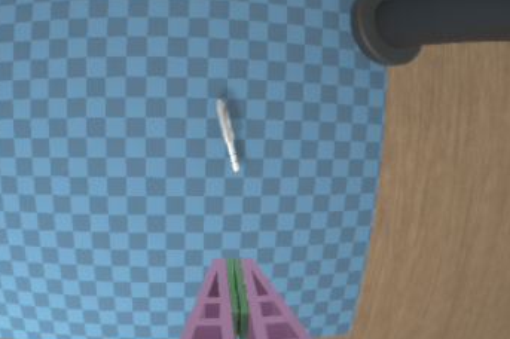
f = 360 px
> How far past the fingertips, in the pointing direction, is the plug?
~215 mm
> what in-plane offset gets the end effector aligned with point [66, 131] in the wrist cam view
left: 142 mm, up: 14 mm
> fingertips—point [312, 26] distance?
~288 mm
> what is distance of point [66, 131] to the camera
~332 mm
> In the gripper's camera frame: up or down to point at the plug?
up
